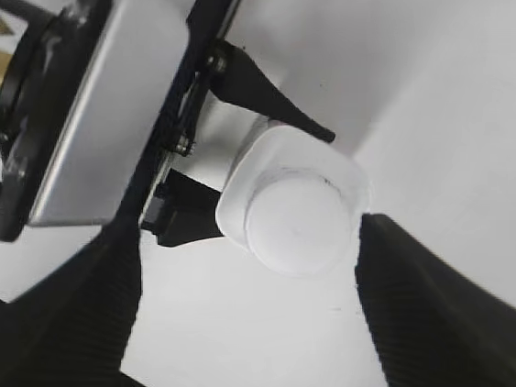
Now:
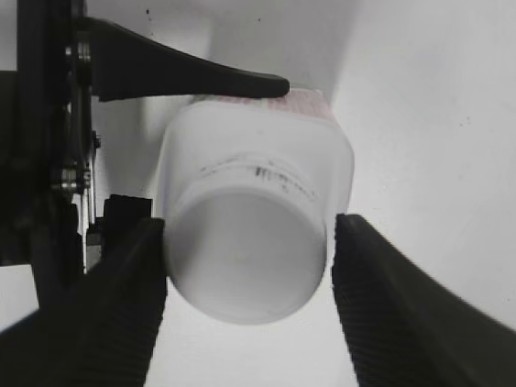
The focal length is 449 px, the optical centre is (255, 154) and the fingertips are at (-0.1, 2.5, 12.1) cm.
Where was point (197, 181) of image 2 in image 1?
[281, 174]
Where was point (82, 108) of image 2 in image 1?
[196, 101]
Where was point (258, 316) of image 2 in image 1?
[296, 271]
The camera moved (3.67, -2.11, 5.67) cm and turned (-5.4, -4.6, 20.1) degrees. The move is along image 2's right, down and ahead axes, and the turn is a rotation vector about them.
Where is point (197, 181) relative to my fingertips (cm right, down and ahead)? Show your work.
In image 1: (281, 174)
Lens distortion: small
Without the rotation = (281, 174) rotated by (5.4, 4.6, -20.1) degrees = (315, 116)
Parallax in x = 315 − 197 = 118 px
Pixels from centre = 315 − 255 = 60 px
Depth = (focal length × move right − pixels from centre × move ahead) / parallax = (449 × 3.67 − 60 × 5.67) / 118 = (1647.83 − 340.2) / 118 = 1307.63 / 118 = 11.1 cm
Right of the camera = (x − centre x) × depth / focal length = (197 − 255) × 11.1 / 449 = -1.4 cm
Down from the camera = (y − centre y) × depth / focal length = (181 − 154) × 11.1 / 449 = 0.7 cm
From the fingertips = (right, down, depth) − fingertips = (-1.4, 0.7, 11.1) − (-0.1, 2.5, 12.1) = (-1.3, -1.8, -1.0) cm
Between the fingers? no
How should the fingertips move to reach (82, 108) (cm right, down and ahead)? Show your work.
In image 1: (196, 101)
Lens distortion: small
Without the rotation = (196, 101) rotated by (5.4, 4.6, -20.1) degrees = (209, 77)
Parallax in x = 209 − 82 = 127 px
Pixels from centre = 209 − 255 = -46 px
Depth = (focal length × move right − pixels from centre × move ahead) / parallax = (449 × 3.67 − (-46) × 5.67) / 127 = (1647.83 − (-260.82)) / 127 = 1908.65 / 127 = 15.0 cm
Right of the camera = (x − centre x) × depth / focal length = (82 − 255) × 15.0 / 449 = -5.8 cm
Down from the camera = (y − centre y) × depth / focal length = (108 − 154) × 15.0 / 449 = -1.5 cm
From the fingertips = (right, down, depth) − fingertips = (-5.8, -1.5, 15.0) − (-0.1, 2.5, 12.1) = (-5.7, -4.0, 2.9) cm
Between the fingers? no
